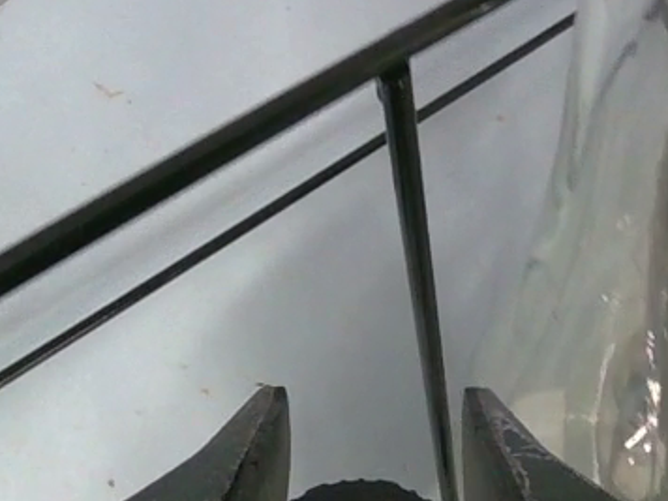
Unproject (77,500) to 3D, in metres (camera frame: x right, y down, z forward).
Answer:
(-0.091, 0.089, 0.289)

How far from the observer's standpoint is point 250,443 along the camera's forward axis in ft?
0.36

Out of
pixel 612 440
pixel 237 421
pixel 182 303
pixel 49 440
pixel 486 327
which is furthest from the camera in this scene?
pixel 486 327

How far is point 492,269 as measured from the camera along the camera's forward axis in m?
0.35

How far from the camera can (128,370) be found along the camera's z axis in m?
0.30

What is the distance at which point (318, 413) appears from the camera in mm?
319

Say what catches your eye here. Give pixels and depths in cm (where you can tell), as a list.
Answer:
- rack bar (156, 194): 10.8 cm
- vertical rod (419, 271)

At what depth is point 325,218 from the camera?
33.1cm

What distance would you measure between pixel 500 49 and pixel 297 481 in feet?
0.69

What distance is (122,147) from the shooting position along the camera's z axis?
31.1cm

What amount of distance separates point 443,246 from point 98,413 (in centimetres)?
15.4

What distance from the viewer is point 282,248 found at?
324 millimetres

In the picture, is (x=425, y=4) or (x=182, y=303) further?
(x=425, y=4)

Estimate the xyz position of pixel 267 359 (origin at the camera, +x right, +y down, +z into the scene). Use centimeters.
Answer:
(-2.6, 4.3, 31.6)

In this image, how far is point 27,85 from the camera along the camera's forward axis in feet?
1.00

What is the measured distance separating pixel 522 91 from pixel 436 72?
0.143 feet

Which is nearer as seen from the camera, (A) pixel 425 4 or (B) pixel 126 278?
(B) pixel 126 278

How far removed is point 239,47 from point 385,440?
0.552 feet
